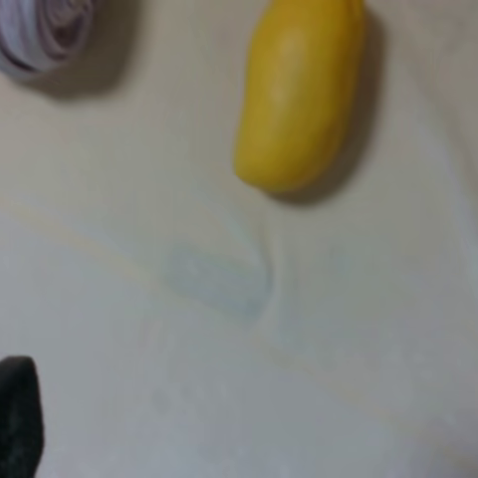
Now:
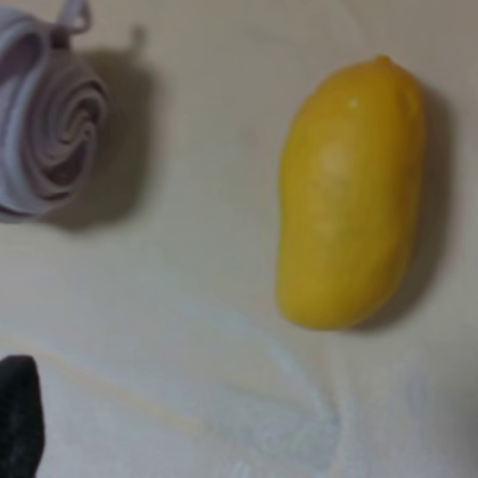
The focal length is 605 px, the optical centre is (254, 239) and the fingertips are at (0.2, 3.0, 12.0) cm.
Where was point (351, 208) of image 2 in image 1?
[302, 79]
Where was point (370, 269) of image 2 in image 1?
[312, 135]
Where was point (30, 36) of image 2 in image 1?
out of view
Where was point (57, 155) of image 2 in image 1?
[61, 17]
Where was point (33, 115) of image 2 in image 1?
out of view
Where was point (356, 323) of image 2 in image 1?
[296, 187]
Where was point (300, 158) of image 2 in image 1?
[265, 38]
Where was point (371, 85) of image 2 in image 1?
out of view
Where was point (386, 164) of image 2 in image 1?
[332, 48]
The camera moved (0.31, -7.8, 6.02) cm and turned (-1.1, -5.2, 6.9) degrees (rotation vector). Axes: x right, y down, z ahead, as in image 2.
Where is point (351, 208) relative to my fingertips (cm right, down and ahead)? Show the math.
In image 1: (302, 79)
Lens distortion: small
Without the rotation = (302, 79) rotated by (1.1, 5.2, -6.9) degrees = (337, 57)
Shift in y = 57 - 208 = -151 px
Pixels from centre = 57 - 239 = -182 px
Depth = (focal length * move down - pixels from centre * move ahead) / shift = (605 * (-7.8) - (-182) * 6.02) / (-151) = (-4719 - (-1095.64)) / (-151) = -3623.36 / (-151) = 24.0 cm
Right of the camera = (x - centre x) * depth / focal length = (351 - 254) * 24.0 / 605 = 3.8 cm
Down from the camera = (y - centre y) * depth / focal length = (208 - 239) * 24.0 / 605 = -1.2 cm
From the fingertips = (right, down, depth) - fingertips = (3.8, -1.2, 24.0) - (0.2, 3.0, 12.0) = (3.6, -4.2, 12.0) cm
Between the fingers? no
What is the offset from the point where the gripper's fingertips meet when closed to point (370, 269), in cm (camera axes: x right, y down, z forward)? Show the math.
In image 1: (312, 135)
Lens distortion: small
Without the rotation = (312, 135) rotated by (1.1, 5.2, -6.9) degrees = (354, 112)
Shift in y = 112 - 269 = -157 px
Pixels from centre = 112 - 239 = -127 px
Depth = (focal length * move down - pixels from centre * move ahead) / shift = (605 * (-7.8) - (-127) * 6.02) / (-157) = (-4719 - (-764.54)) / (-157) = -3954.46 / (-157) = 25.2 cm
Right of the camera = (x - centre x) * depth / focal length = (370 - 254) * 25.2 / 605 = 4.8 cm
Down from the camera = (y - centre y) * depth / focal length = (269 - 239) * 25.2 / 605 = 1.2 cm
From the fingertips = (right, down, depth) - fingertips = (4.8, 1.2, 25.2) - (0.2, 3.0, 12.0) = (4.6, -1.8, 13.2) cm
Between the fingers? no
